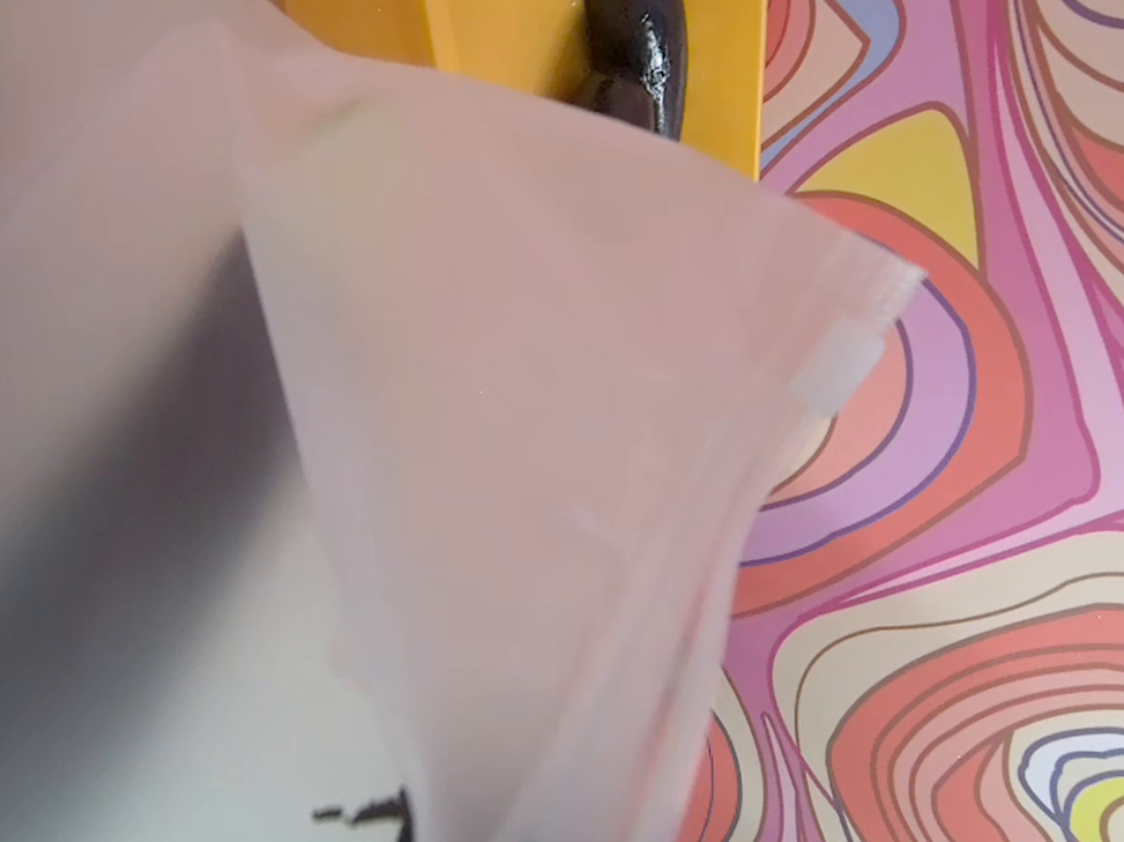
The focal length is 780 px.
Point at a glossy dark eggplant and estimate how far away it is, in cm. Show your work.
Pixel: (634, 0)
Edges: (587, 42), (687, 45)
Apparent size = √((687 − 587)² + (45 − 42)²) = 100 px
True size ≈ 4.6 cm
Depth = focal length × true size / apparent size = 780 × 4.6 / 100 = 35.9 cm
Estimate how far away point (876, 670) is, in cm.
55.9
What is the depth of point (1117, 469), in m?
0.46
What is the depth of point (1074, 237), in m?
0.45
